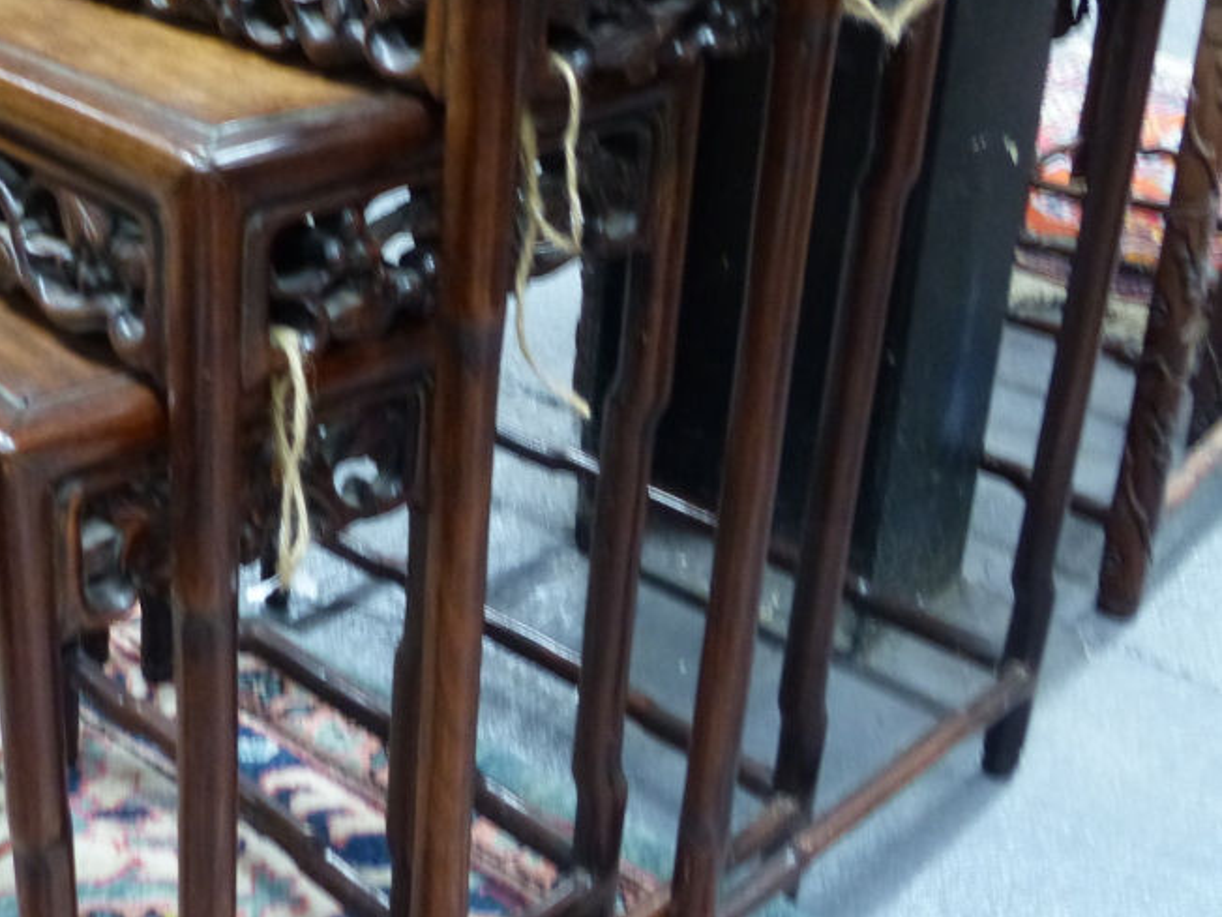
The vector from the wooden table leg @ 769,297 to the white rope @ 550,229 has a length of 14.5 centimeters.
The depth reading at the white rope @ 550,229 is 113.9 centimeters.
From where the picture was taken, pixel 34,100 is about 107.3 centimeters away.
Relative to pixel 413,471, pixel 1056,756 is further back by 52.5 centimeters.
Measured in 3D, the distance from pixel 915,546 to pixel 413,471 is 77.4 centimeters.
